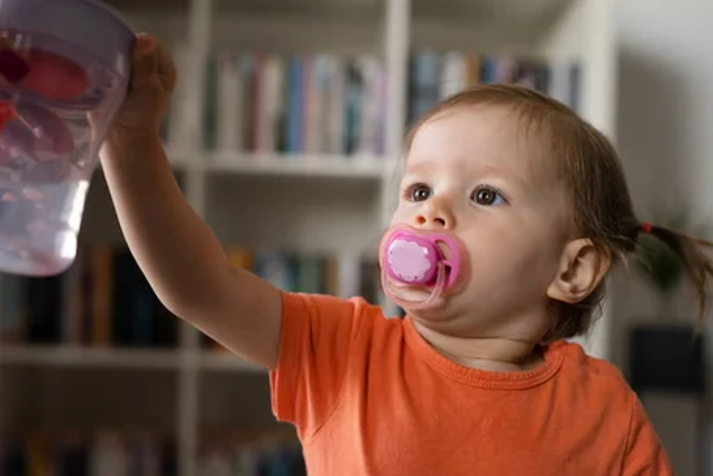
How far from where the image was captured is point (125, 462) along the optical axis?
7.20 ft

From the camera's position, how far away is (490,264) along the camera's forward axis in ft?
2.55

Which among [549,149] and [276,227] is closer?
[549,149]

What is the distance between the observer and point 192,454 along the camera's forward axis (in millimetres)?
2156

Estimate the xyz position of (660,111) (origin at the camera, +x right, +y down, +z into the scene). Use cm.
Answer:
(91, -38, 274)

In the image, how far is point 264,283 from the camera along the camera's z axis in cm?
80

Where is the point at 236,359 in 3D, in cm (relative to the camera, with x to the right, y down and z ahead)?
(-29, 30, 217)

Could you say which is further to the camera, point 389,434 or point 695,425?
point 695,425

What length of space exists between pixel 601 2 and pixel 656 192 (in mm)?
763

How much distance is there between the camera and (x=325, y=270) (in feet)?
7.42

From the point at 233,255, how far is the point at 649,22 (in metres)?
1.47

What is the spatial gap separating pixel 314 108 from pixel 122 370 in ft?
3.32

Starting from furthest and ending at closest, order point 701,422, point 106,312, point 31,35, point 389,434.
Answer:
1. point 701,422
2. point 106,312
3. point 389,434
4. point 31,35

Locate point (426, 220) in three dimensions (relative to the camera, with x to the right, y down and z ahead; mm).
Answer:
(60, -15, 768)

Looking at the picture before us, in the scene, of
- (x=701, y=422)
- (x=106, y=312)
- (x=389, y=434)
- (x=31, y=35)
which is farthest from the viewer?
(x=701, y=422)

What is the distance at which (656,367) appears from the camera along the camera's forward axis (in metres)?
2.34

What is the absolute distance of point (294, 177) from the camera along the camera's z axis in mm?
2322

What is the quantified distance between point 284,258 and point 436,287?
152 cm

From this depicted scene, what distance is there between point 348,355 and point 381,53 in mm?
1899

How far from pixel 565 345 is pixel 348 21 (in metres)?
1.96

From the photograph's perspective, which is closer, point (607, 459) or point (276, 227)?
point (607, 459)

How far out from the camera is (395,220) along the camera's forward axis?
31.9 inches

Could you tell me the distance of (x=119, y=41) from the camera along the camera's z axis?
22.7 inches
